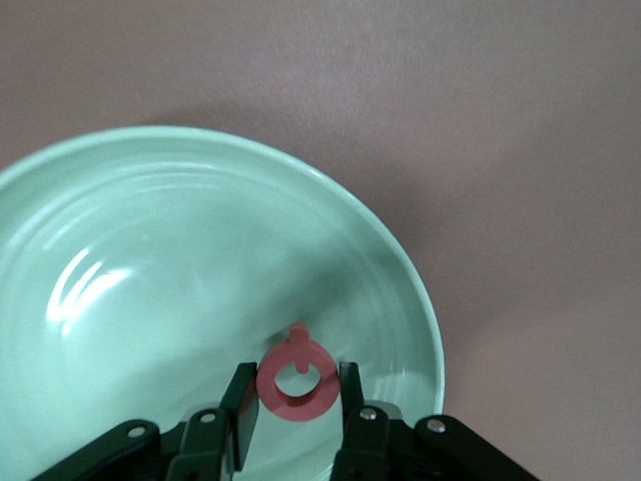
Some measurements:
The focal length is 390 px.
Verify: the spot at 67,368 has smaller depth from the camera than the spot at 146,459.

No.

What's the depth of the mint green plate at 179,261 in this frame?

15.5 cm.

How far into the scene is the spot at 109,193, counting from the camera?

14.4 cm.

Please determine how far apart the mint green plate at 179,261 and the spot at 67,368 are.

7.0 cm.

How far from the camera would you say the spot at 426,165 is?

15.3 cm.

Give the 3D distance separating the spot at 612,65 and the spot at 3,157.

23.6 cm.

